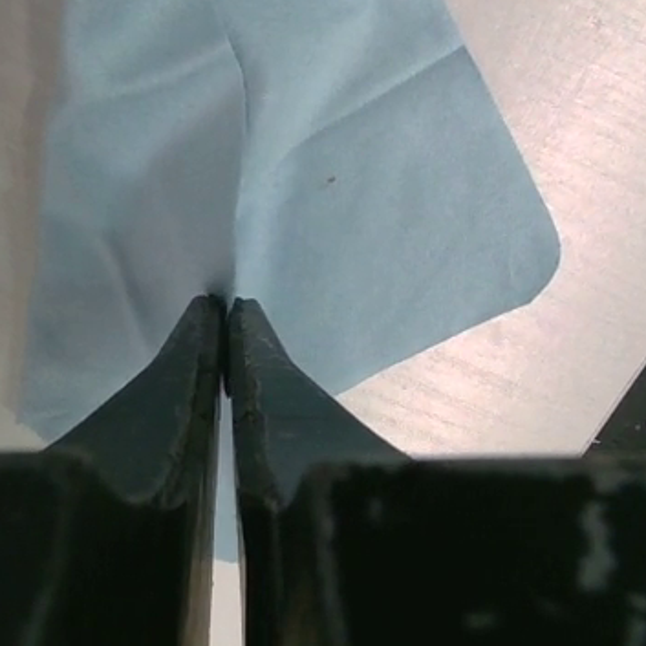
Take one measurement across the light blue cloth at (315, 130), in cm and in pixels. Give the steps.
Actual size ≈ 8.8 cm
Endpoints: (49, 126), (507, 134)
Apparent size = sqrt((507 - 49)^2 + (134 - 126)^2) = 458 px
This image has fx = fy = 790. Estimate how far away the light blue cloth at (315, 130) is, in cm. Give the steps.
Distance = focal length * actual size / apparent size = 790 * 8.8 / 458 = 15.2 cm
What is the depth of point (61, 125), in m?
0.153
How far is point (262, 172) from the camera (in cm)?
15.1
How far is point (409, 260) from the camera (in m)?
0.158
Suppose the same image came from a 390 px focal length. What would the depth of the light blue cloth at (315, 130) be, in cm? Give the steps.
Distance = focal length * actual size / apparent size = 390 * 8.8 / 458 = 7.5 cm
